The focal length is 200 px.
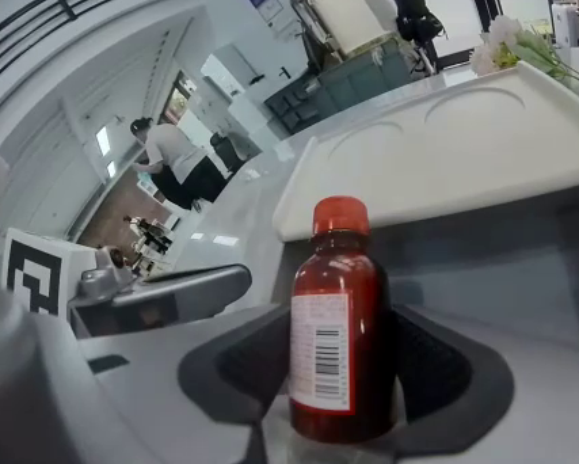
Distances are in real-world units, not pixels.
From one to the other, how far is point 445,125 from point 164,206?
22.579 ft

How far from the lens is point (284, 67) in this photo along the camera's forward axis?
2.099 metres

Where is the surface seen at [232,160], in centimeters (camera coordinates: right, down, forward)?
(-95.9, -112.6, 325.9)

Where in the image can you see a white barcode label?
(335, 324)

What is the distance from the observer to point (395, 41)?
1.077 m

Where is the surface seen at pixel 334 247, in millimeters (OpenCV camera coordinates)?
(20, 7, 92)

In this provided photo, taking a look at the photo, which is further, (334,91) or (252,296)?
(334,91)

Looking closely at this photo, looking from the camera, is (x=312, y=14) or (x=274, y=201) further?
(x=312, y=14)

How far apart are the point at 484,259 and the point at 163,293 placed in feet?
0.736

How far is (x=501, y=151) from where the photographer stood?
0.070 metres

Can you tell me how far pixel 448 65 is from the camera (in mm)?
1341

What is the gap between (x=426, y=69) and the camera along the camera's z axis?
123.8cm

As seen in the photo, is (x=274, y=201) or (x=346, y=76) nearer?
(x=274, y=201)

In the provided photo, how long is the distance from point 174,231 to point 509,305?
667.9 cm

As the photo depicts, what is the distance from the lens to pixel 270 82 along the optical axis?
238.0 cm

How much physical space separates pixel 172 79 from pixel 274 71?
2.489 metres

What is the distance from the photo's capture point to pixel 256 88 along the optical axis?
2320 mm

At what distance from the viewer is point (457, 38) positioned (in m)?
1.049

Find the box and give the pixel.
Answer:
(544, 270)
